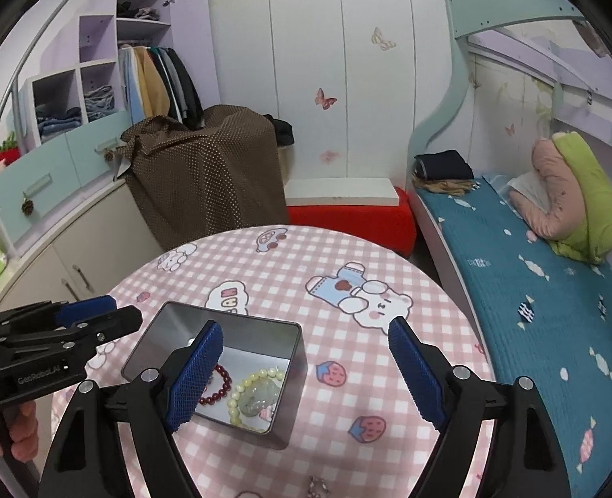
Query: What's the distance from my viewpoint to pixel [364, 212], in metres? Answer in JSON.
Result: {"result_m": 1.26}
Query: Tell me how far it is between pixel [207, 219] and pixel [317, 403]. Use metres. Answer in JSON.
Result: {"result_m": 0.78}
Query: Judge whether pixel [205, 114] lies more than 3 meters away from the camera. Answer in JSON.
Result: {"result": false}
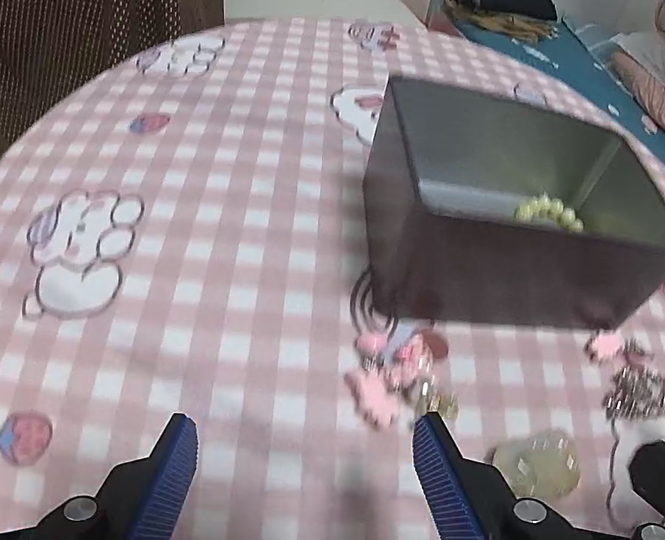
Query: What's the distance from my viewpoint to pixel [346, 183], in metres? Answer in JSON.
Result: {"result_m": 0.25}
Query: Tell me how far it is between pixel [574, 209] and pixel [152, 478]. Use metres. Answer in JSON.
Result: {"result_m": 0.29}
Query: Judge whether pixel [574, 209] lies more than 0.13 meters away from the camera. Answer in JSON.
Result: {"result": true}
